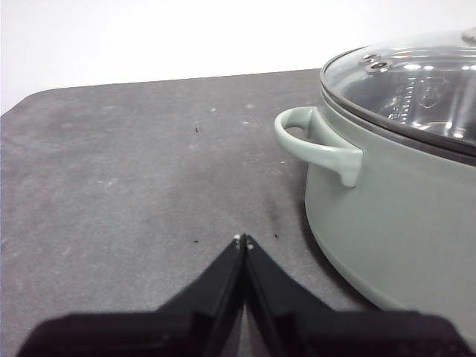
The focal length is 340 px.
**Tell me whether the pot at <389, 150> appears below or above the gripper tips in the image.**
Above

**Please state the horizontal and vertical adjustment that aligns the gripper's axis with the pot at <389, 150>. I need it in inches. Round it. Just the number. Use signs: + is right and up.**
3, 1

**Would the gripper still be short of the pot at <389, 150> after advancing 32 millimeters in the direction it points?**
Yes

